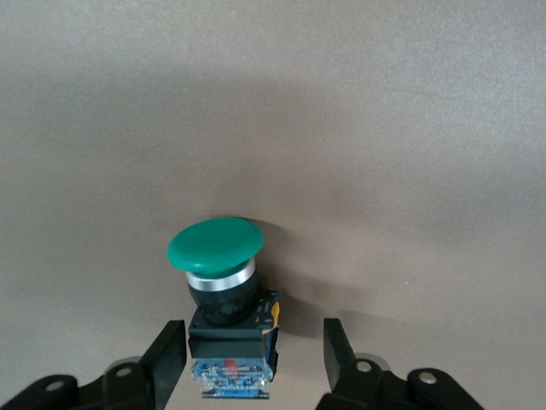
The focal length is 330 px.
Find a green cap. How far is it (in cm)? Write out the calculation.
Position in the image: (211, 247)
Opposite edges: (173, 265), (258, 230)
Size in the image = sqrt((258 - 173)**2 + (265 - 230)**2) = 92 px
True size ~ 3.7 cm
Distance from the camera = focal length * true size / size in the image = 330 * 3.7 / 92 = 13.3 cm
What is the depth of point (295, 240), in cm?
15.0
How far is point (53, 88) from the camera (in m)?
0.139
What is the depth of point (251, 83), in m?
0.129
